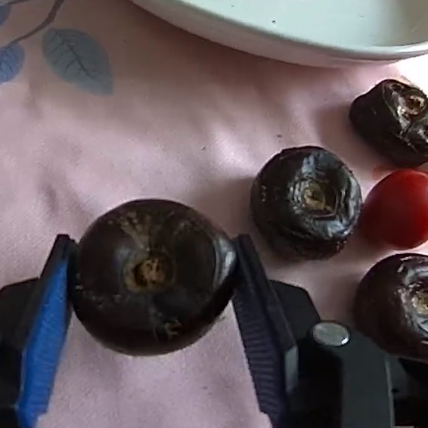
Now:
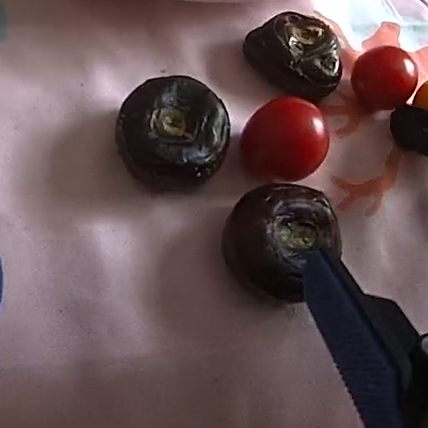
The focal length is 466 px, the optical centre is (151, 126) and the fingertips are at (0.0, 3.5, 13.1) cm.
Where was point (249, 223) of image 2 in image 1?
[385, 293]
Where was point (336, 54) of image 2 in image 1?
out of view
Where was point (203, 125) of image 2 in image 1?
[342, 198]
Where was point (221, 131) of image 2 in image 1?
[356, 204]
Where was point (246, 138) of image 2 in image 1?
[370, 208]
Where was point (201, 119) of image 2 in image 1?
[339, 193]
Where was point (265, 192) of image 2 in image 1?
[396, 262]
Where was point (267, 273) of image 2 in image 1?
[402, 339]
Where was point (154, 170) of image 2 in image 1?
[293, 242]
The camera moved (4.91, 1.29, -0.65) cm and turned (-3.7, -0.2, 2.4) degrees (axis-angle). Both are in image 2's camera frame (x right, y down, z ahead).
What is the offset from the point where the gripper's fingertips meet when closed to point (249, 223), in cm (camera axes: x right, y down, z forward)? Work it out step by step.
In image 1: (385, 293)
Lens distortion: too large to triangulate
Estimated depth: about 14.0 cm
Right of the camera = (x - centre x) * depth / focal length = (249 - 151) * 14.0 / 466 = 2.9 cm
Down from the camera = (y - centre y) * depth / focal length = (223 - 126) * 14.0 / 466 = 2.9 cm
From the fingertips = (right, down, depth) - fingertips = (2.9, 2.9, 14.0) - (0.0, 3.5, 13.1) = (2.9, -0.6, 0.9) cm
Is that point where the fingertips would close? maybe
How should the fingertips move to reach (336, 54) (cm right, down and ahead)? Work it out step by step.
In image 1: out of view, so can't triangulate
Estimated depth: about 18.7 cm
Right of the camera: about 7.9 cm
Down from the camera: about -3.1 cm
From the fingertips = (right, down, depth) - fingertips = (7.9, -3.1, 18.7) - (0.0, 3.5, 13.1) = (7.9, -6.6, 5.6) cm
Is that point where the fingertips would close? no
